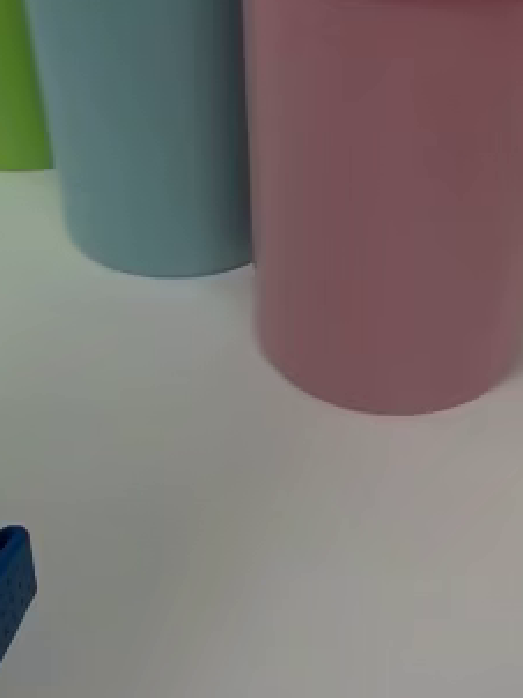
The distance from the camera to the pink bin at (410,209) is 391 mm.
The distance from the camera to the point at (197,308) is 536 mm.
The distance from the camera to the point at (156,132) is 495 mm.
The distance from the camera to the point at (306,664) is 362 mm.
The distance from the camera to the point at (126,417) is 469 mm.
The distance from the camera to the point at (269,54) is 383 mm.
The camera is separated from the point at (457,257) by 408 mm.
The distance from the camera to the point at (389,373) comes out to 451 mm.
